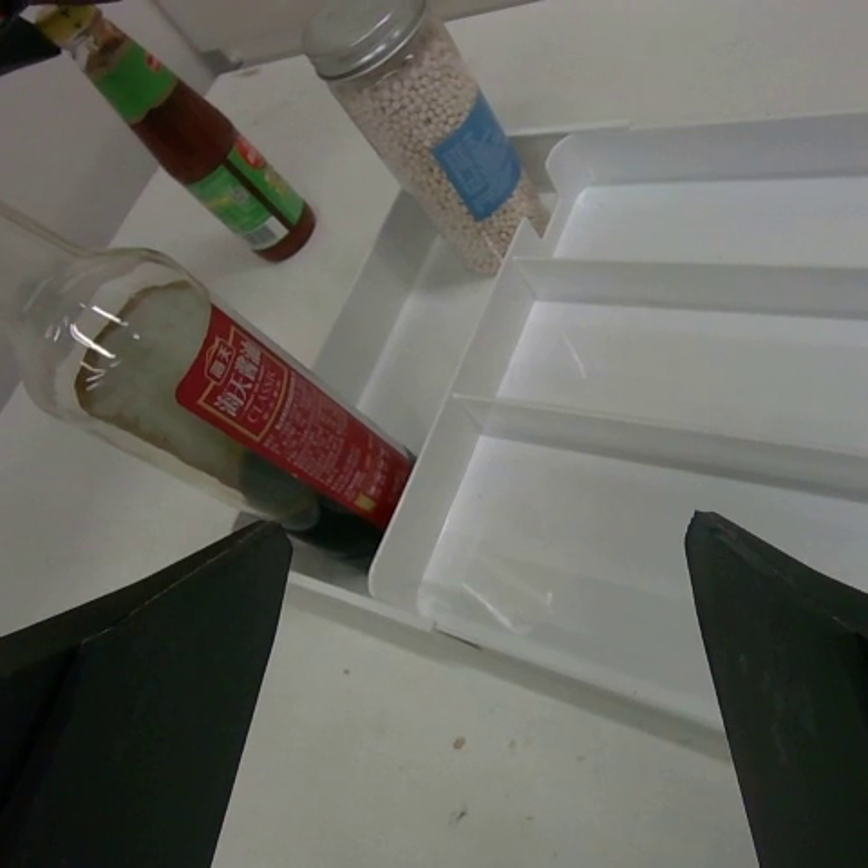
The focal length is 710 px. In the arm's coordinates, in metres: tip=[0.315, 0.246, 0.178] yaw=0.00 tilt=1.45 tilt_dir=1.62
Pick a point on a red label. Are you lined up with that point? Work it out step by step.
Red label: pixel (239, 387)
Spot straight below the gripper: (676, 690)
Error right in the picture ≈ -0.104 m
Error up in the picture ≈ 0.083 m
Picture right, in the arm's axes = (cos(yaw), sin(yaw)) = (cos(0.00), sin(0.00)) = (1.000, 0.000)
Picture up, in the arm's axes = (-sin(yaw), cos(yaw)) = (0.000, 1.000)
Move = error right * picture right + error up * picture up = -0.104 * (1.000, 0.000) + 0.083 * (0.000, 1.000) = (-0.104, 0.083) m
Target = tip + move = (0.315, 0.246) + (-0.104, 0.083) = (0.211, 0.329) m
Length of the move = sqrt((-0.104)^2 + 0.083^2) = 0.133 m
Lined up (within 0.02 m)? 0.133 >= 0.02, so no
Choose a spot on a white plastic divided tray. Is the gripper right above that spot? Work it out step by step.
White plastic divided tray: pixel (805, 330)
Spot straight below the gripper: (676, 690)
Error right in the picture ≈ 0.079 m
Error up in the picture ≈ 0.143 m
Picture right, in the arm's axes = (cos(yaw), sin(yaw)) = (cos(0.00), sin(0.00)) = (1.000, 0.000)
Picture up, in the arm's axes = (-sin(yaw), cos(yaw)) = (0.000, 1.000)
Move = error right * picture right + error up * picture up = 0.079 * (1.000, 0.000) + 0.143 * (0.000, 1.000) = (0.079, 0.143) m
Target = tip + move = (0.315, 0.246) + (0.079, 0.143) = (0.394, 0.389) m
Length of the move = sqrt(0.079^2 + 0.143^2) = 0.163 m
Lined up (within 0.02 m)? 0.163 >= 0.02, so no
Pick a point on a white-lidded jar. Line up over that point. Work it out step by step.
White-lidded jar: pixel (387, 58)
Spot straight below the gripper: (676, 690)
Error right in the picture ≈ -0.051 m
Error up in the picture ≈ 0.230 m
Picture right, in the arm's axes = (cos(yaw), sin(yaw)) = (cos(0.00), sin(0.00)) = (1.000, 0.000)
Picture up, in the arm's axes = (-sin(yaw), cos(yaw)) = (0.000, 1.000)
Move = error right * picture right + error up * picture up = -0.051 * (1.000, 0.000) + 0.230 * (0.000, 1.000) = (-0.051, 0.230) m
Target = tip + move = (0.315, 0.246) + (-0.051, 0.230) = (0.264, 0.476) m
Length of the move = sqrt((-0.051)^2 + 0.230^2) = 0.236 m
Lined up before moving (within 0.02 m)? 0.236 >= 0.02, so no
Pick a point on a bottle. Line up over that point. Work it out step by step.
Bottle: pixel (194, 143)
Spot straight below the gripper: (676, 690)
Error right in the picture ≈ -0.224 m
Error up in the picture ≈ 0.326 m
Picture right, in the arm's axes = (cos(yaw), sin(yaw)) = (cos(0.00), sin(0.00)) = (1.000, 0.000)
Picture up, in the arm's axes = (-sin(yaw), cos(yaw)) = (0.000, 1.000)
Move = error right * picture right + error up * picture up = -0.224 * (1.000, 0.000) + 0.326 * (0.000, 1.000) = (-0.224, 0.326) m
Target = tip + move = (0.315, 0.246) + (-0.224, 0.326) = (0.091, 0.572) m
Length of the move = sqrt((-0.224)^2 + 0.326^2) = 0.396 m
Lined up before moving (within 0.02 m)? 0.396 >= 0.02, so no
